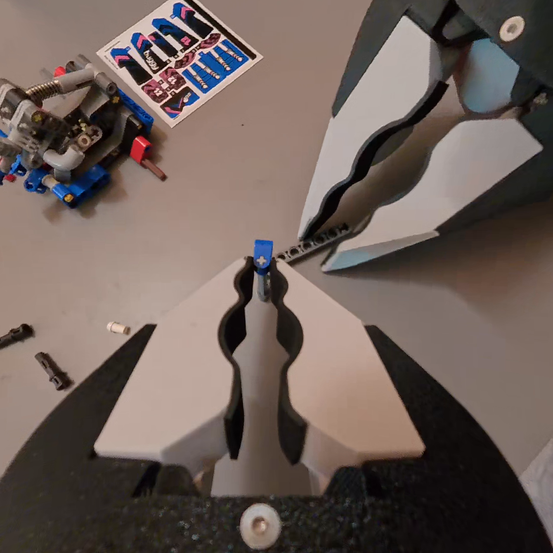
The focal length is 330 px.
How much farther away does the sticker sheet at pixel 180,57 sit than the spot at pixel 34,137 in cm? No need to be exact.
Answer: 6 centimetres
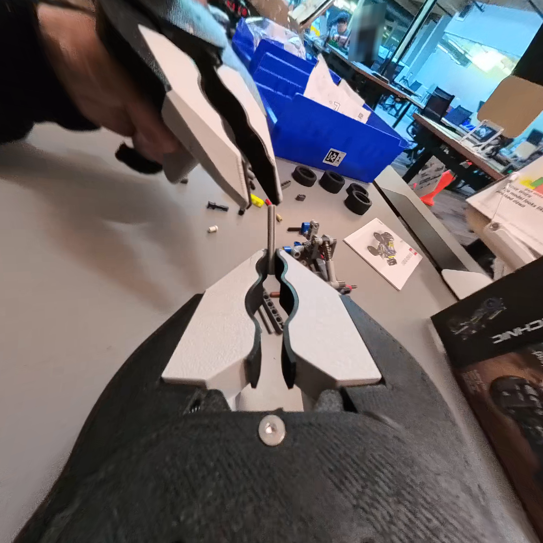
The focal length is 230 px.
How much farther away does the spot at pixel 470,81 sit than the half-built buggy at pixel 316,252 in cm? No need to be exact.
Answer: 422 centimetres
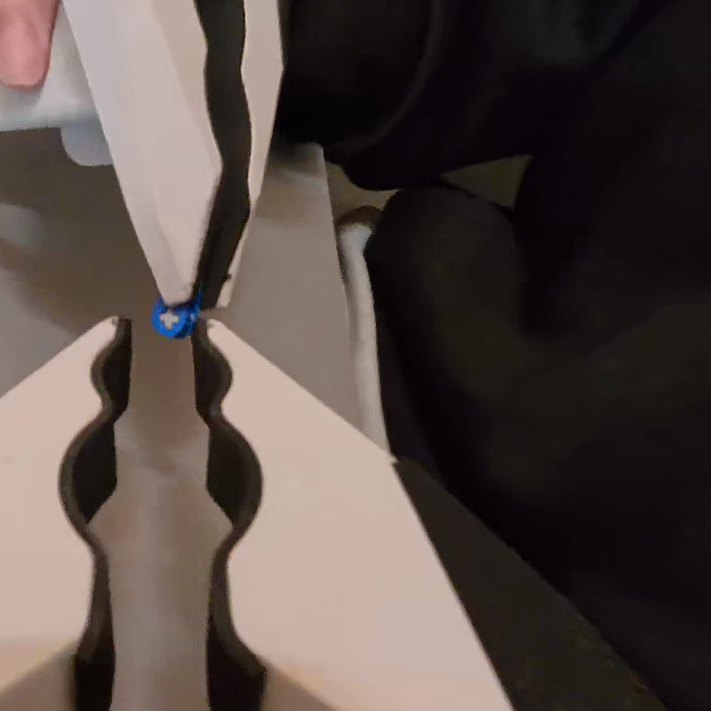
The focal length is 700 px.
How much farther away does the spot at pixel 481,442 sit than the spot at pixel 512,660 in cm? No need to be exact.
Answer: 24 centimetres
